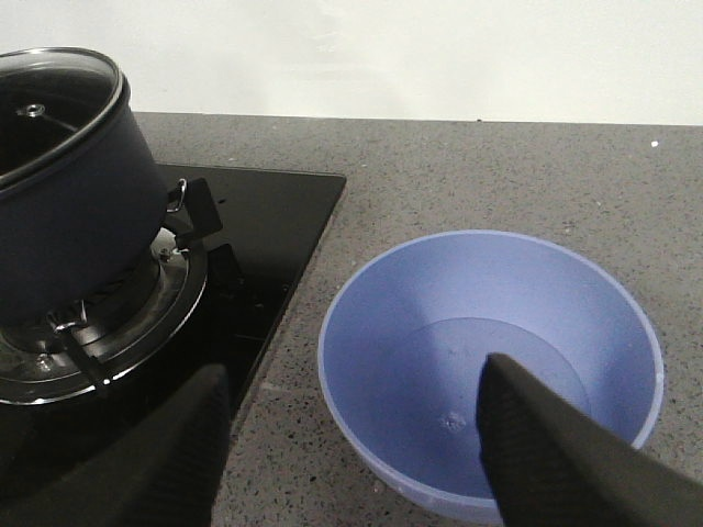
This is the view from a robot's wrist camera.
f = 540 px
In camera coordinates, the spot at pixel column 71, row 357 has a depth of 301 millimeters.
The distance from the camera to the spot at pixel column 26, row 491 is 291 millimeters.
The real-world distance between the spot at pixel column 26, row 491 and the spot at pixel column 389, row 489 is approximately 195 millimeters.
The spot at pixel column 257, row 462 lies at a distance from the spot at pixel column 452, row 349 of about 124 millimeters.
